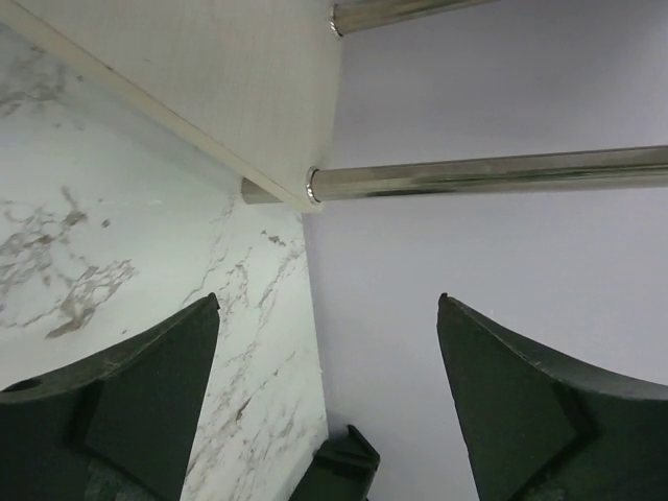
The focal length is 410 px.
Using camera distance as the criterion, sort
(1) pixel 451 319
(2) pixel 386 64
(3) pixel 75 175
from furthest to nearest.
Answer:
(2) pixel 386 64 > (3) pixel 75 175 > (1) pixel 451 319

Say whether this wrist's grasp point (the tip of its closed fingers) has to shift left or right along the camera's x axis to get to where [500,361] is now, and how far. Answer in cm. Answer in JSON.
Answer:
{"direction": "right", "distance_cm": 4.2}

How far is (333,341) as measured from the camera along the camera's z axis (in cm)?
48.8

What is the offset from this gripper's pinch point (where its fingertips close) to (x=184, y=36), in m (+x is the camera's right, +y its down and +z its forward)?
(-0.070, -0.126, 0.048)

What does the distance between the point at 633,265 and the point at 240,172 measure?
33.1 centimetres

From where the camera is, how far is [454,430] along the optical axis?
1.503ft

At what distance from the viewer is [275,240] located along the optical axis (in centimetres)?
39.9

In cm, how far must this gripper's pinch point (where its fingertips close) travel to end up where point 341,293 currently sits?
31.7

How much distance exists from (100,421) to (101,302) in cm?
18.3

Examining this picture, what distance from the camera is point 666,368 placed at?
35.6 centimetres

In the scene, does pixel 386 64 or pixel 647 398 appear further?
pixel 386 64

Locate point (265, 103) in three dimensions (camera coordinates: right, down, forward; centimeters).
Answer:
(-4.3, -9.5, 26.3)

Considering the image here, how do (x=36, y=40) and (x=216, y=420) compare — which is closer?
(x=36, y=40)

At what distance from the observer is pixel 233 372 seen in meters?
0.344

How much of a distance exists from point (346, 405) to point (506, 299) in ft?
0.788

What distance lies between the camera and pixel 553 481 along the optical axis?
0.241ft

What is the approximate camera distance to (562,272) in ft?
1.205

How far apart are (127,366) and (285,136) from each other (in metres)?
0.228

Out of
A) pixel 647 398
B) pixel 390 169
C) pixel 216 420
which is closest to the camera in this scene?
pixel 647 398

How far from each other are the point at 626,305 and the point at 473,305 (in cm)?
12.9

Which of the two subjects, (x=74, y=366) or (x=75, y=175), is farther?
(x=75, y=175)

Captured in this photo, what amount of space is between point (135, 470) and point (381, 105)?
1.189 ft

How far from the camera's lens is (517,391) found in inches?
3.42

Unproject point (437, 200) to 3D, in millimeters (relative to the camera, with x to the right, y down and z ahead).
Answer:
(102, -49, 394)

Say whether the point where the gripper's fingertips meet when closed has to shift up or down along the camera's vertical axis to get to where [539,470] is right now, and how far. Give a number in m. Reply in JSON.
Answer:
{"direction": "down", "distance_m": 0.022}

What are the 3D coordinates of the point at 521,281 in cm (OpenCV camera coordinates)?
(17.9, 2.8, 38.3)

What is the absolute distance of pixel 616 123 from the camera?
0.320 metres
